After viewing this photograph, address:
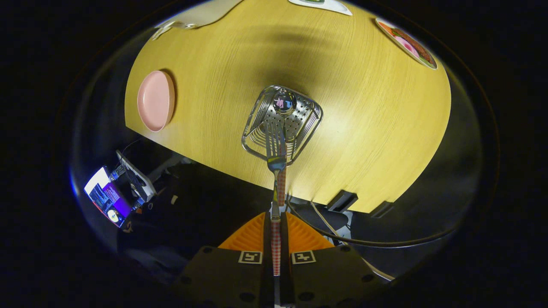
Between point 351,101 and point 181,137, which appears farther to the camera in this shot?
point 181,137

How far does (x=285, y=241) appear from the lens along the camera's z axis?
0.085m

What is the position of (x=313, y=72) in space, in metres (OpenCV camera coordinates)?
(0.061, -0.164, 0.184)

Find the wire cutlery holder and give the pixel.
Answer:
(282,123)

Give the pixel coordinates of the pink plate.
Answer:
(156,100)

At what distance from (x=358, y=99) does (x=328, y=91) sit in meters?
0.058

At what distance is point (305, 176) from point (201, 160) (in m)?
0.277

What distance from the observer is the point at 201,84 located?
22.7 centimetres

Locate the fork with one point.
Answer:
[276, 147]

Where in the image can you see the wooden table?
[376, 128]

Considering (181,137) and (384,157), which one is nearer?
(384,157)

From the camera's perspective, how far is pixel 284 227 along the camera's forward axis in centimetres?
10.7

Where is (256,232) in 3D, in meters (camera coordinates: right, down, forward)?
(-0.017, 0.068, 0.100)

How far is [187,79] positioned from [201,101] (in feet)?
0.279

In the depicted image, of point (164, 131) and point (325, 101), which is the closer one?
point (325, 101)

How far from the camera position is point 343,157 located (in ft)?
0.862

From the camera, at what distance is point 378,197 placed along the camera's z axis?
0.302 m

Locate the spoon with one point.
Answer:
[284, 102]

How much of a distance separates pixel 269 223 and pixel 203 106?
0.289 metres

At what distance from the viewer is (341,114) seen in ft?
0.711

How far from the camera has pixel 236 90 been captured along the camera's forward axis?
0.741 feet

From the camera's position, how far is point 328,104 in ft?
0.694
